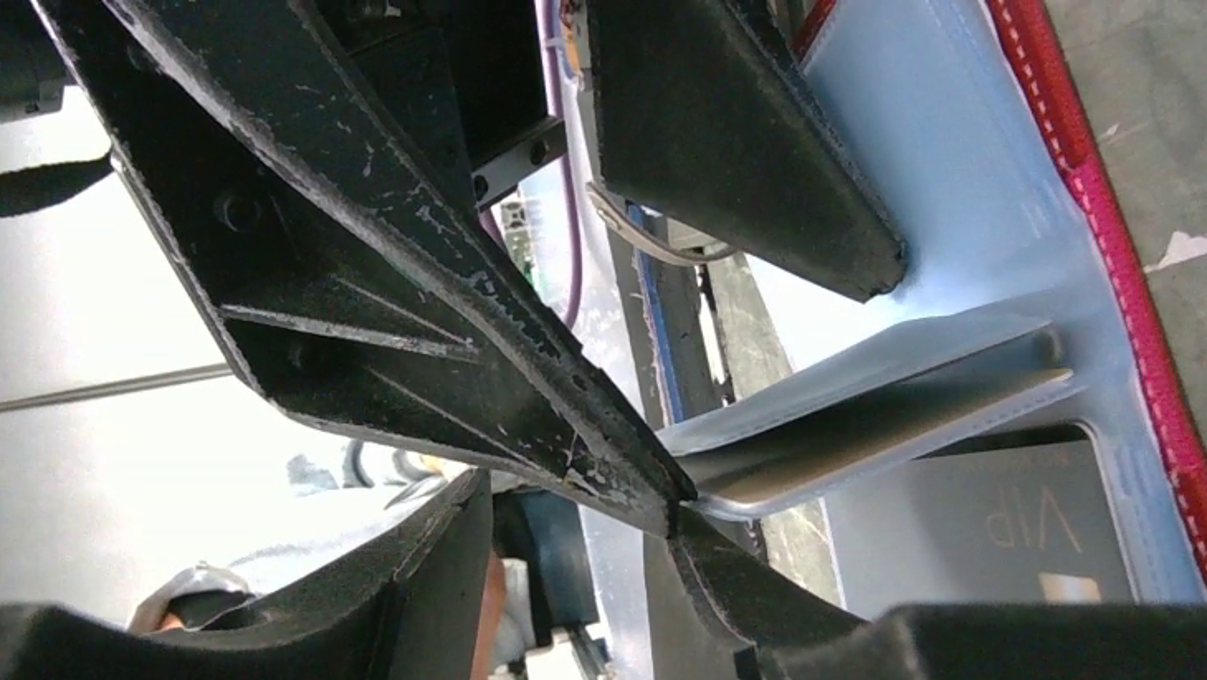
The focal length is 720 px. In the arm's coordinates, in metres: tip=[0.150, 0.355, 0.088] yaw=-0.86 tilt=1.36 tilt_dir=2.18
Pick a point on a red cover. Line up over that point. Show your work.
Red cover: at (1029, 40)
Spot straight below the gripper: (873, 431)
Gap right in the image ≈ -0.003 m
Gap up in the image ≈ 0.081 m
Image right, in the arm's axes = (cos(yaw), sin(yaw)) = (cos(-0.86), sin(-0.86)) = (0.652, -0.758)
Image up, in the arm's axes = (-sin(yaw), cos(yaw)) = (0.758, 0.652)
Move = gap right · image right + gap up · image up = -0.003 · (0.652, -0.758) + 0.081 · (0.758, 0.652) = (0.059, 0.055) m
Goal = tip + move = (0.150, 0.355) + (0.059, 0.055) = (0.209, 0.410) m
Length of the move = √(0.059² + 0.055²) = 0.081 m
Lined up before the move (within 0.02 m)? 0.081 ≥ 0.02, so no
